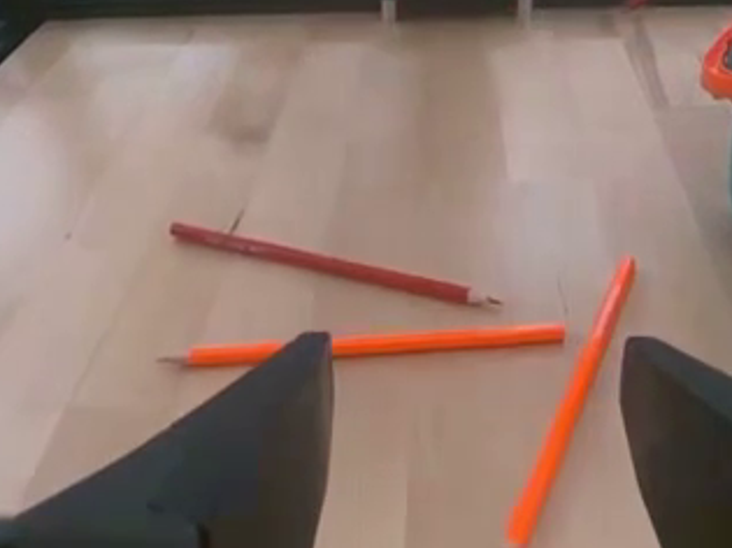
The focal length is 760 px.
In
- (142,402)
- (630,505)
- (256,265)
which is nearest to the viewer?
(630,505)

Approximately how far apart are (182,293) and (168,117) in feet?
0.599

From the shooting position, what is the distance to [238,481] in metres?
0.068

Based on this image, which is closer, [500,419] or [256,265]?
[500,419]

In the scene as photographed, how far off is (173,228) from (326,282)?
0.093m

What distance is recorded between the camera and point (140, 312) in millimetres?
358

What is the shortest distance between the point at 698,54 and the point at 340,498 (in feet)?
1.368

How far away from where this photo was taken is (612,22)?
57.0 cm

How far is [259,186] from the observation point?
1.416 ft

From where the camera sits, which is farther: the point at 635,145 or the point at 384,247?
the point at 635,145

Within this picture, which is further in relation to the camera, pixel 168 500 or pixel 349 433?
pixel 349 433

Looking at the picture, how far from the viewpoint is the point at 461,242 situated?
14.95 inches

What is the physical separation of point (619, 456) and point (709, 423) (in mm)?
209

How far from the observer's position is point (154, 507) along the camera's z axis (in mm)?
63

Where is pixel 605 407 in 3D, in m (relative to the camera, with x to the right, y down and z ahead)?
(0.094, 0.052, 0.293)

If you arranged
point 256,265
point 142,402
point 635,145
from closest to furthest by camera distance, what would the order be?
point 142,402 < point 256,265 < point 635,145

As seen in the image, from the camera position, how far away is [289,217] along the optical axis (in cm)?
40.7

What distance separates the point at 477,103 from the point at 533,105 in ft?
0.118

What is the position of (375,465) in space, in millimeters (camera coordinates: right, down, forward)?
(4, 71, 282)

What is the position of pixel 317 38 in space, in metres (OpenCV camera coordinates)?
(-0.037, -0.182, 0.586)

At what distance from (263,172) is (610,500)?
268mm

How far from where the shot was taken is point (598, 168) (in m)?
0.420

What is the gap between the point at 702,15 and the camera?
57.0 centimetres
